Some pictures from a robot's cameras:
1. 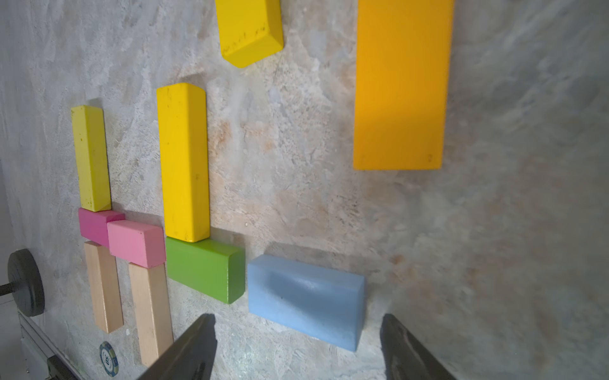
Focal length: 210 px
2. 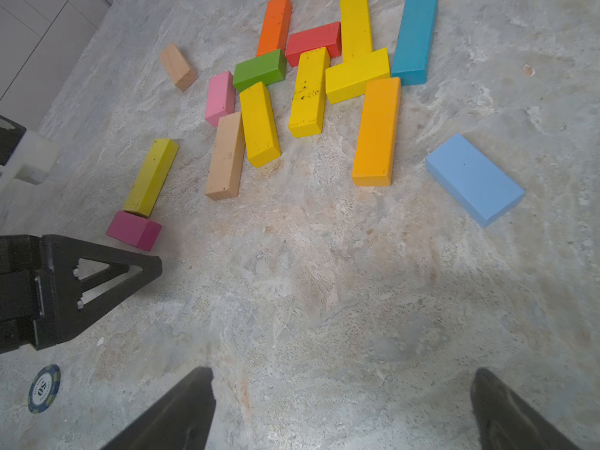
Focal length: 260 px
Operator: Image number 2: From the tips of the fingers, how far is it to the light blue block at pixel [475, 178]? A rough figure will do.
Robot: 15 centimetres.
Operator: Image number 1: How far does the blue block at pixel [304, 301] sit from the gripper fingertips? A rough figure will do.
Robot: 1 centimetre.
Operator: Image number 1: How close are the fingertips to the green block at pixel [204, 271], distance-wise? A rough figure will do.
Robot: 7 centimetres.
